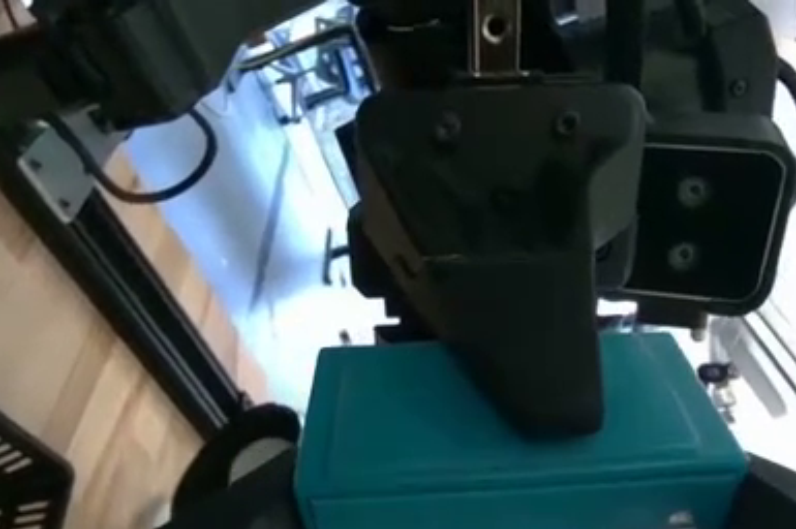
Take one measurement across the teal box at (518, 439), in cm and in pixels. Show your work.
Real size ≈ 6.2 cm
Endpoints: (298, 456), (725, 425)
Size in the image = √((725 - 298)² + (456 - 425)²) = 428 px
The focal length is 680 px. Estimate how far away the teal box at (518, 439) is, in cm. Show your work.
Depth = focal length × real size / size in the image = 680 × 6.2 / 428 = 9.9 cm
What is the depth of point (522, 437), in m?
0.098
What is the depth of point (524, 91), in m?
0.129
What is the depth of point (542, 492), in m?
0.094
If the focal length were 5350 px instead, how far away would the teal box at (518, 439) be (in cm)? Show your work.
Depth = focal length × real size / size in the image = 5350 × 6.2 / 428 = 77.5 cm
